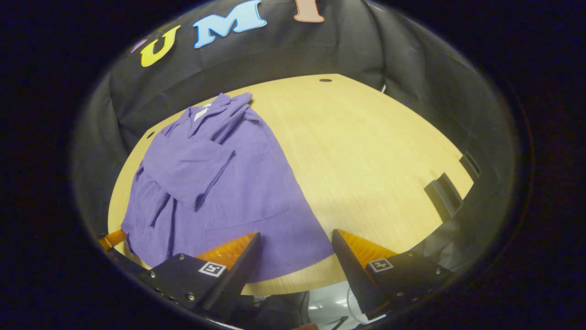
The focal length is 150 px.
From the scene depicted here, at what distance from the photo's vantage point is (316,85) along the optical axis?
452 millimetres

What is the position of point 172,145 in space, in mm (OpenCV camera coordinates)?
(-318, -68, 283)

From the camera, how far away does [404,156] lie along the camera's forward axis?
196 mm

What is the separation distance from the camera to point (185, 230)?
142mm

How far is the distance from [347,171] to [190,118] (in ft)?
1.736

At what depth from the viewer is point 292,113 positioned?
0.316 m

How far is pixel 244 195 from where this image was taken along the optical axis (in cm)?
17.8

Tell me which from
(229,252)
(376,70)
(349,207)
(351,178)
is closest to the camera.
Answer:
(229,252)

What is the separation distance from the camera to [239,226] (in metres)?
0.150

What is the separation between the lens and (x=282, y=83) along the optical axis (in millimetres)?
509

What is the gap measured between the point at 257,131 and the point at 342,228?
0.780 ft

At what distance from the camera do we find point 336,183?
18.2cm

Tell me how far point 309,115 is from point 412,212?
0.282 metres

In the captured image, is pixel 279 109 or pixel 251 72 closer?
pixel 279 109

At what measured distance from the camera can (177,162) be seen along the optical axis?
0.203 metres

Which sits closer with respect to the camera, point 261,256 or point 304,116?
point 261,256

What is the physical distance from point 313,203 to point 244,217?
8.4cm

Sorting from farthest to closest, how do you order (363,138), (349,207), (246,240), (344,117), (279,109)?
(279,109), (344,117), (363,138), (349,207), (246,240)

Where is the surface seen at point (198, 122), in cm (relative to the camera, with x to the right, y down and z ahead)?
(-26.0, -14.3, 32.1)

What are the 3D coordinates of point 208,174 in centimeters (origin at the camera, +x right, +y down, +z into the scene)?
(-13.2, 1.1, 20.0)

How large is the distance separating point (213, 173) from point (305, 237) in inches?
6.54

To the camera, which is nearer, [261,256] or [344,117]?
[261,256]

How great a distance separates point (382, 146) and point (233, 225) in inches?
10.21
